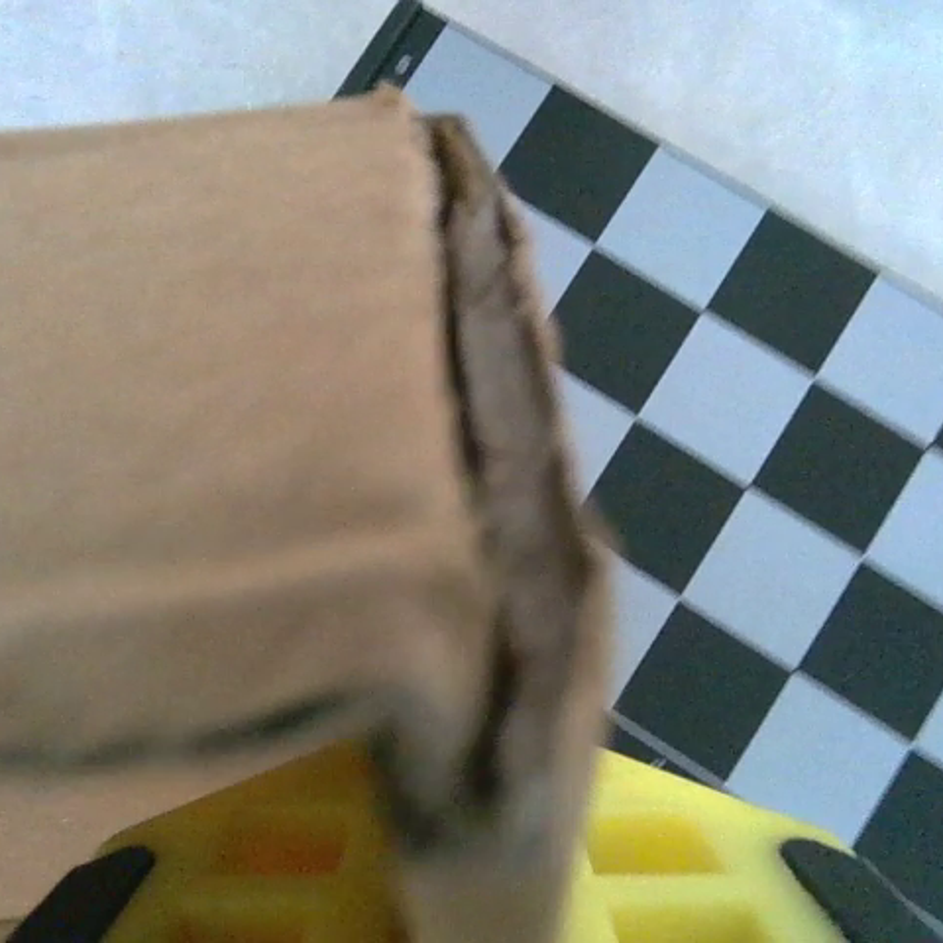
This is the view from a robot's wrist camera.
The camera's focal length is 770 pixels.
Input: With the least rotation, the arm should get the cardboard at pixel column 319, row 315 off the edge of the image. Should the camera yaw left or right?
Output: Right
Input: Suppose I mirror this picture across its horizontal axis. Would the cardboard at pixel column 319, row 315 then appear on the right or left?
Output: Left
